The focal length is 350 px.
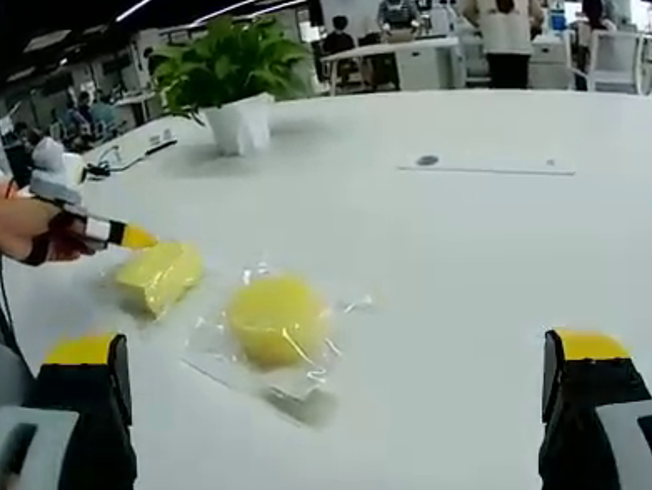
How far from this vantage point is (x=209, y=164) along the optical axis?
81.2cm

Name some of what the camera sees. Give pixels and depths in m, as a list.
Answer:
- white table (584,240): 0.310 m
- potted plant (237,74): 0.681 m
- round block (275,319): 0.272 m

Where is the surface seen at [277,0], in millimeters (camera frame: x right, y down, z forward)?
(-882, -4160, 4960)

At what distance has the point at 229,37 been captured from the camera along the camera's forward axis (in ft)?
2.07

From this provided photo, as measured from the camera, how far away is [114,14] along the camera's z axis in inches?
168.28

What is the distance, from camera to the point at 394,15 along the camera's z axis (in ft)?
12.33

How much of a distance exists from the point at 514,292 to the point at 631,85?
2.51 m

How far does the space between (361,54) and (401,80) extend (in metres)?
0.54

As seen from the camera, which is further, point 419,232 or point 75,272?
point 75,272

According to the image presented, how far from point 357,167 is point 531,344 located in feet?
1.47

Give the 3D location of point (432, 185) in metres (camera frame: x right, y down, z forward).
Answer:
(0.157, -0.085, 0.496)

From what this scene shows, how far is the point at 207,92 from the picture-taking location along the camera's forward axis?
69.5cm

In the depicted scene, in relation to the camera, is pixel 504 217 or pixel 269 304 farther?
pixel 504 217

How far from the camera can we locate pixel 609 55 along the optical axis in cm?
149.8

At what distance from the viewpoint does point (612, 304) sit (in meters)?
0.23

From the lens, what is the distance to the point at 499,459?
17.1 cm

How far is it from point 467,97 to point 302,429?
100.1 cm

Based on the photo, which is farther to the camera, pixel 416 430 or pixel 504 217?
pixel 504 217
